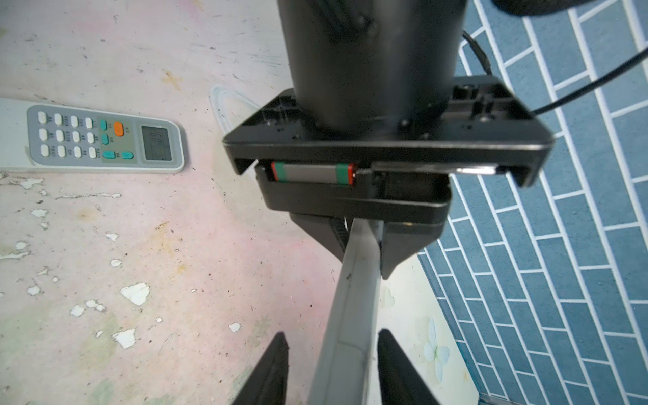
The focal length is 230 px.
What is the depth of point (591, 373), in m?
0.437
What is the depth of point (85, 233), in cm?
20.2
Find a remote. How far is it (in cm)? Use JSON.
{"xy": [75, 132], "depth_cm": 20.1}
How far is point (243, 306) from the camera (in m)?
0.272
